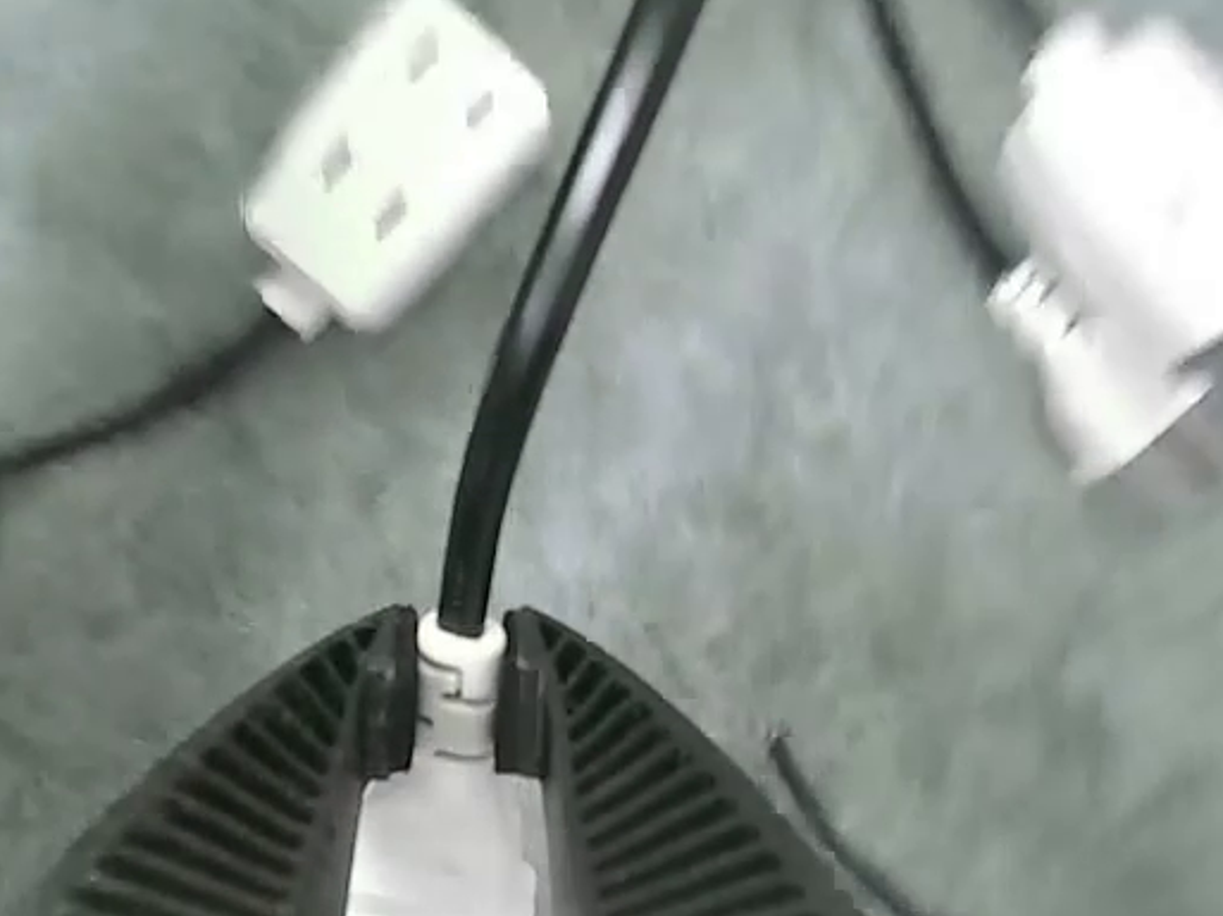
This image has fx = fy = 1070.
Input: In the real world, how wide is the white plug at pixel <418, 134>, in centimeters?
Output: approx. 3.4 cm
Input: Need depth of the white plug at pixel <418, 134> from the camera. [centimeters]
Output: approx. 17.6 cm
